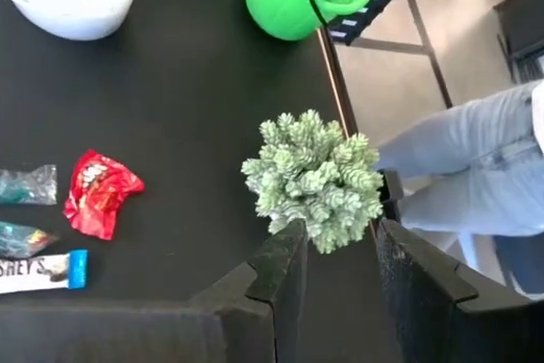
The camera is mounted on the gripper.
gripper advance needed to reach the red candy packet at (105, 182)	218mm.
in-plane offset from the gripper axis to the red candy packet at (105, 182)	221mm left and 63mm down.
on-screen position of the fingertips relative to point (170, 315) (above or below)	Above.
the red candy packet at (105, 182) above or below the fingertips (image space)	Above.
